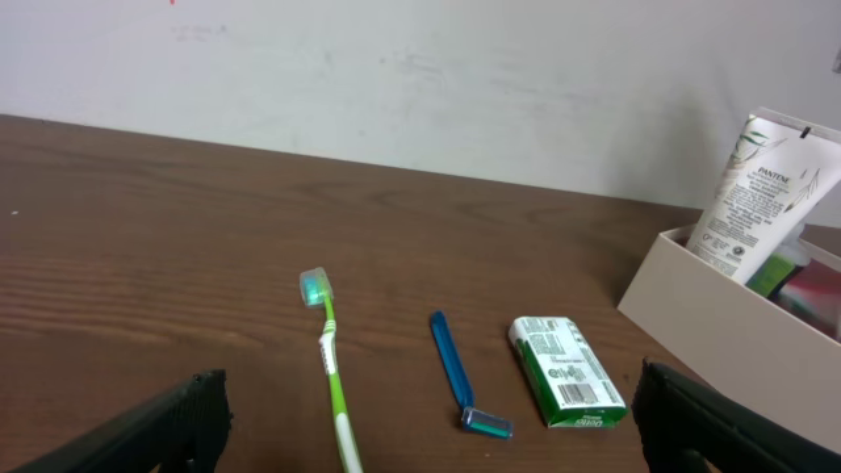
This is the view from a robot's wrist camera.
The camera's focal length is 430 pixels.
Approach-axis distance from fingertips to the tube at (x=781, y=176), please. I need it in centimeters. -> 22.6 centimeters
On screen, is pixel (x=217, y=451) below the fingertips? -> Yes
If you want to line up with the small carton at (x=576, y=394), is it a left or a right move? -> Right
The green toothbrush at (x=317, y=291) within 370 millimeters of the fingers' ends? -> Yes
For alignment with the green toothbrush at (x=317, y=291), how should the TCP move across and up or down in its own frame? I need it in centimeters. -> Left by 8.6 centimeters; down by 11.9 centimeters
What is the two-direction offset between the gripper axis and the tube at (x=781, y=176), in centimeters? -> Right by 26.0 centimeters; down by 2.3 centimeters
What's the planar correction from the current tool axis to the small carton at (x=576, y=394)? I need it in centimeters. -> Right by 10.4 centimeters; down by 15.0 centimeters
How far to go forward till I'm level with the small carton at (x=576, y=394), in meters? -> 0.141 meters
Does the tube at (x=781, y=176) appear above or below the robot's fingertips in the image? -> Above
